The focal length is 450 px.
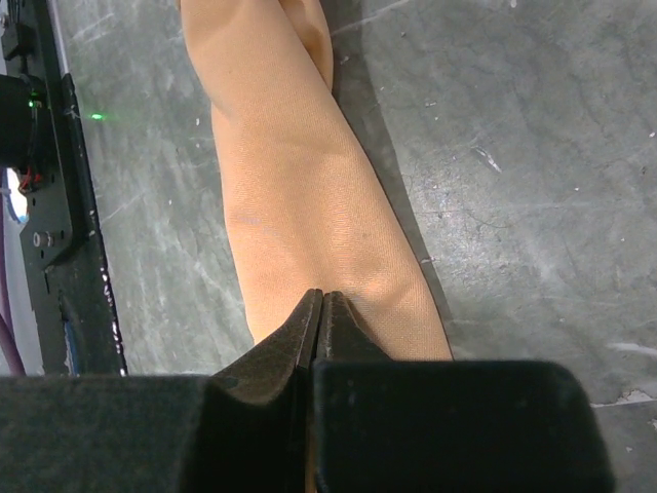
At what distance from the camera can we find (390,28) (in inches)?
5.65

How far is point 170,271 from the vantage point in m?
0.233

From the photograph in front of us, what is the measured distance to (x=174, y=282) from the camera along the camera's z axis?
23.1 cm

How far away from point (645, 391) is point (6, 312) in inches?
18.07

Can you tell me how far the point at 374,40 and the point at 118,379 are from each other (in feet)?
0.465

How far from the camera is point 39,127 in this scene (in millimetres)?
299

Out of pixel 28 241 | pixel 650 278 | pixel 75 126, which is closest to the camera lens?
pixel 650 278

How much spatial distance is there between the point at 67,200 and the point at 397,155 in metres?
0.239

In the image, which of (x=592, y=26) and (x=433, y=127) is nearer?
(x=592, y=26)

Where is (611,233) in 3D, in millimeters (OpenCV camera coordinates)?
(69, -3, 105)

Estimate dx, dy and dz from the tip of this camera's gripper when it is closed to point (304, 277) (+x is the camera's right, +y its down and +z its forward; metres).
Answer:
(-0.007, -0.007, 0.002)

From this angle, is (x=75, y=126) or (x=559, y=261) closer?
(x=559, y=261)

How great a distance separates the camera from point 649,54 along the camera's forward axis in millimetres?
99

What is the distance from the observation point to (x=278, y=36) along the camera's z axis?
0.473 ft

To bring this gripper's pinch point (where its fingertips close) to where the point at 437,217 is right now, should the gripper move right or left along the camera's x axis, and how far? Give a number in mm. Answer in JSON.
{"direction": "right", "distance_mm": 34}

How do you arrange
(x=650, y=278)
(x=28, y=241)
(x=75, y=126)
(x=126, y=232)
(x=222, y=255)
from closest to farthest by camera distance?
(x=650, y=278) → (x=222, y=255) → (x=126, y=232) → (x=75, y=126) → (x=28, y=241)

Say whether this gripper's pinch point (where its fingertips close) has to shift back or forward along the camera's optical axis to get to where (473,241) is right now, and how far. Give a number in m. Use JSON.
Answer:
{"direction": "back", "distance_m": 0.022}

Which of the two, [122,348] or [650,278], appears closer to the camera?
[650,278]

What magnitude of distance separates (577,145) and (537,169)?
1.1 centimetres

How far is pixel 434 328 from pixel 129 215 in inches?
7.81

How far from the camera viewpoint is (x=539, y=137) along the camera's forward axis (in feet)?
0.378

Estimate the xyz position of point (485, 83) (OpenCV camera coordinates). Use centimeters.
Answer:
(4.4, -4.6, 12.4)

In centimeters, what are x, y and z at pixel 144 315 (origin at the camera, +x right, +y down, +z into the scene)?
(-10.3, 3.9, 25.2)

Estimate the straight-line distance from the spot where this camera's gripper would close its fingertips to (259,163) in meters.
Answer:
0.051

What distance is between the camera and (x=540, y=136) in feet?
0.378

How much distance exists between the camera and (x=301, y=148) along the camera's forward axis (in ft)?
0.477

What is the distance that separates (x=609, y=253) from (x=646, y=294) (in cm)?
1.2
